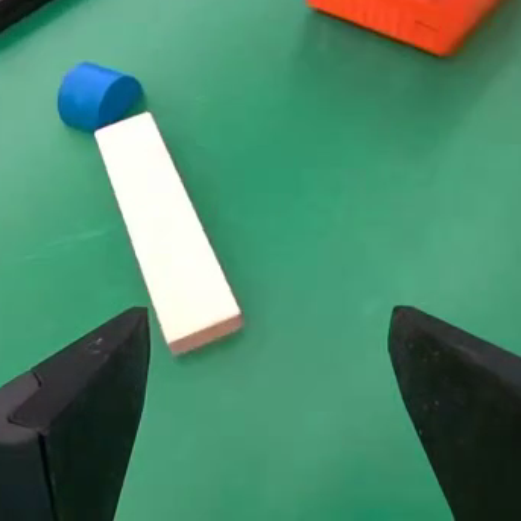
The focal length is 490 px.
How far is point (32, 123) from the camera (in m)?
0.274
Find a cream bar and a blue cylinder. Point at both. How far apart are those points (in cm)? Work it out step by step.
Cream bar: pixel (167, 231), depth ~ 21.0 cm
Blue cylinder: pixel (97, 94), depth ~ 25.0 cm
Offset in the image plane ~ 8.2 cm
Depth offset = 25.0 - 21.0 = 4.0 cm
Straight-line distance = sqrt(offset in the image plane**2 + depth offset**2) = sqrt(8.2**2 + 4.0**2) = 9.1 cm
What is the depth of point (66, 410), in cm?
6.4
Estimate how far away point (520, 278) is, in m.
0.192
